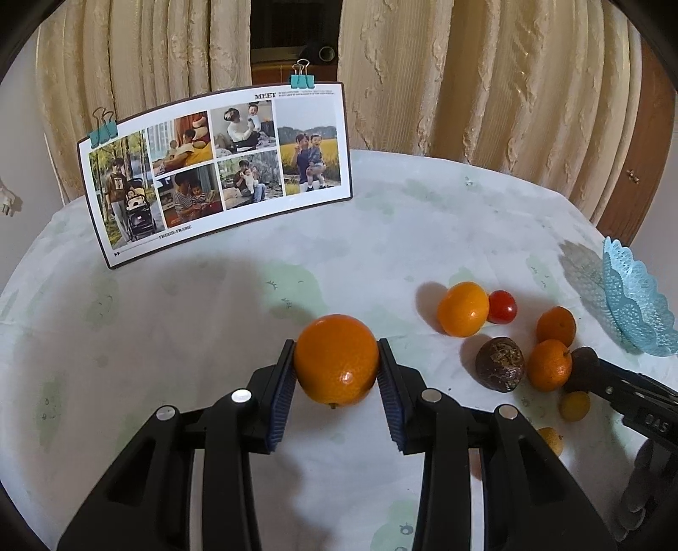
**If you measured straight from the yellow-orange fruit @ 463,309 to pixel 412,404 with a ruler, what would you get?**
~10.8cm.

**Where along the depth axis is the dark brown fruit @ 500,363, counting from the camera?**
~13.8cm.

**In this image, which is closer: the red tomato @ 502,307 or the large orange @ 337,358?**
The large orange.

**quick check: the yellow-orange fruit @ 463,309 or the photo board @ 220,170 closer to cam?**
The yellow-orange fruit.

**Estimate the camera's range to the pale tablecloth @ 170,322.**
~16.8cm.

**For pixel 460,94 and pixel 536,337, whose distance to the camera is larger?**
Pixel 460,94.

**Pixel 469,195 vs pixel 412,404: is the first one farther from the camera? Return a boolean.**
True

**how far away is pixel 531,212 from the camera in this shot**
~34.0cm.

